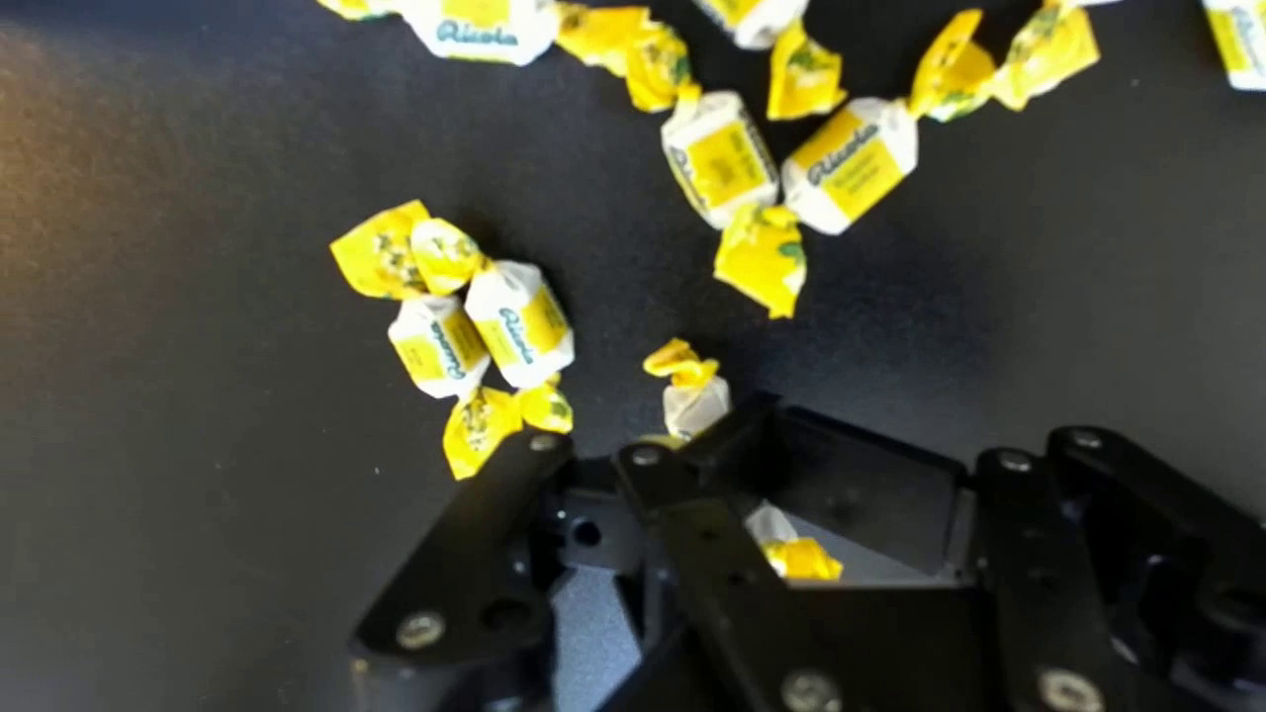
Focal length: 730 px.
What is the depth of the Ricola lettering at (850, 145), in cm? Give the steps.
True size ≈ 1.4 cm
Opposite edges: (809, 180), (875, 125)
Apparent size = sqrt((875 - 809)^2 + (180 - 125)^2) = 86 px
Depth = focal length * true size / apparent size = 730 * 1.4 / 86 = 11.9 cm
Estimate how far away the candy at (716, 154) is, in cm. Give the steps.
True size ≈ 2.1 cm
Opposite edges: (689, 100), (742, 205)
Apparent size = sqrt((742 - 689)^2 + (205 - 100)^2) = 118 px
Depth = focal length * true size / apparent size = 730 * 2.1 / 118 = 13.0 cm
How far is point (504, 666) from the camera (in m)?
0.09
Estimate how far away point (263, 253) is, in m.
0.17
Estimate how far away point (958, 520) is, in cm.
10.0
